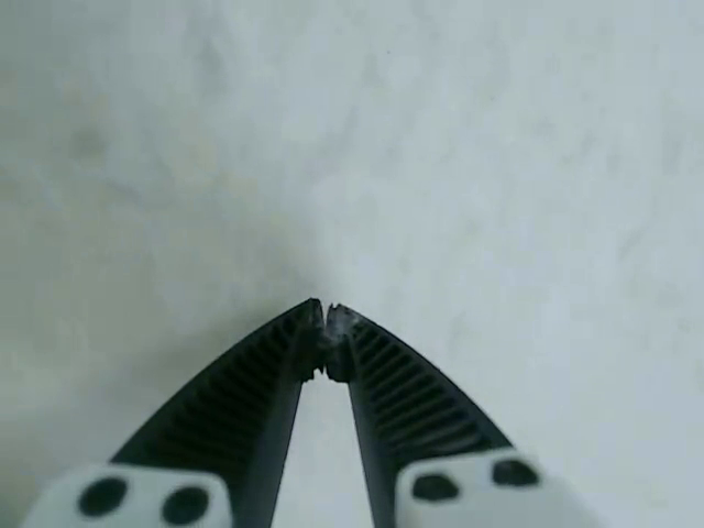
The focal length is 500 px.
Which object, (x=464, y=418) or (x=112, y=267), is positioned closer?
(x=464, y=418)

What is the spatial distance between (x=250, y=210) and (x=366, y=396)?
6.2cm

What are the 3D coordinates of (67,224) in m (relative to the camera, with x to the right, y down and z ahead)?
(-0.070, -0.008, 0.127)

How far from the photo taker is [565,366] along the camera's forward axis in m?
0.16

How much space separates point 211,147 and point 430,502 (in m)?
0.10

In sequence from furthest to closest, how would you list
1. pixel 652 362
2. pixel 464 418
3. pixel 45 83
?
pixel 652 362
pixel 45 83
pixel 464 418

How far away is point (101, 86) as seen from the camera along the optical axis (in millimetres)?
126

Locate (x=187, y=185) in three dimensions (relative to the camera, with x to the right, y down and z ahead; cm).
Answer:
(-4.2, -1.9, 13.2)

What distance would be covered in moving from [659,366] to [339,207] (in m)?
0.12

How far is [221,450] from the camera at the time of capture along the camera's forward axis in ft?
0.29

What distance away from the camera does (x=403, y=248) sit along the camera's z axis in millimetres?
147

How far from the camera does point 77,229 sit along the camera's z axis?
0.13 metres

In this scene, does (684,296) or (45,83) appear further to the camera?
(684,296)

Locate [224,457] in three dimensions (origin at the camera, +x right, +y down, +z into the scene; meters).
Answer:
(-0.021, 0.034, 0.086)

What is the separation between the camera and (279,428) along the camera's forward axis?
3.94 inches

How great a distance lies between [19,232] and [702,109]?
0.21 meters

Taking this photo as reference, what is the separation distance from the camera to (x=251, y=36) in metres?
0.13

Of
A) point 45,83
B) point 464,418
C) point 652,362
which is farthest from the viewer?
point 652,362

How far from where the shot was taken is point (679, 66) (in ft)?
0.53

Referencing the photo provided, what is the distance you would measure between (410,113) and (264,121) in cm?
4.2

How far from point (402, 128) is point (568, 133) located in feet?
0.18

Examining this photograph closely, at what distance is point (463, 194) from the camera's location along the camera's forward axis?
0.15 meters
